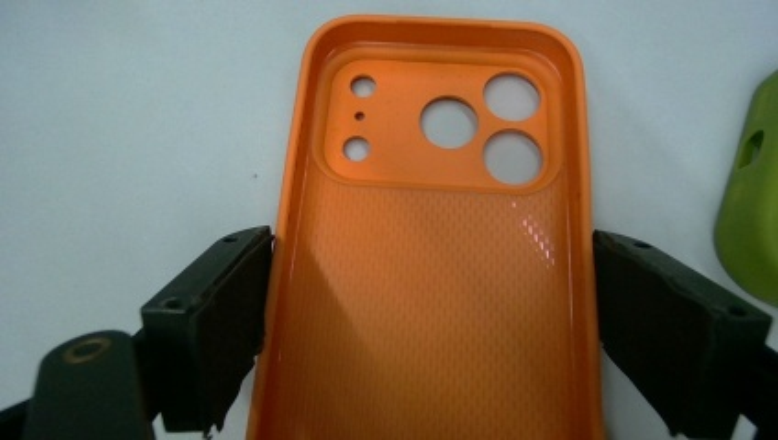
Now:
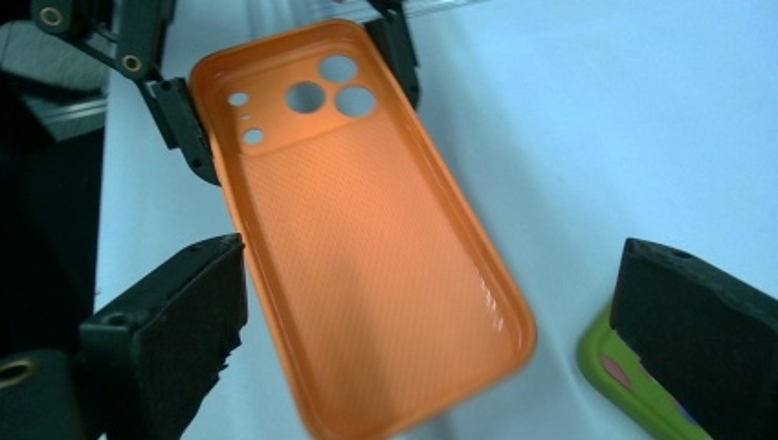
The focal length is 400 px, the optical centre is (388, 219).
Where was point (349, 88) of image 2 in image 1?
moved
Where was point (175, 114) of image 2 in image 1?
moved
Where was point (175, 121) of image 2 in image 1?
moved
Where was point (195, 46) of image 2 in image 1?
out of view
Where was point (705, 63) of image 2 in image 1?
out of view
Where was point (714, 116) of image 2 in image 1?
out of view
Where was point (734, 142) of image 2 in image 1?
out of view
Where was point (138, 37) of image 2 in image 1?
moved
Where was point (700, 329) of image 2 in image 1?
on the gripper
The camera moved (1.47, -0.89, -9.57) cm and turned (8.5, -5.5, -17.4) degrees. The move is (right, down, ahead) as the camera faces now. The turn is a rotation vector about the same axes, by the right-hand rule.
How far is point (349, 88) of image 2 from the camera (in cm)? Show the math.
Match in image 1: it moved, so can't triangulate
Depth ~ 20.1 cm
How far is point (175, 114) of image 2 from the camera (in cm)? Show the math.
Match in image 1: it moved, so can't triangulate
Depth ~ 16.1 cm
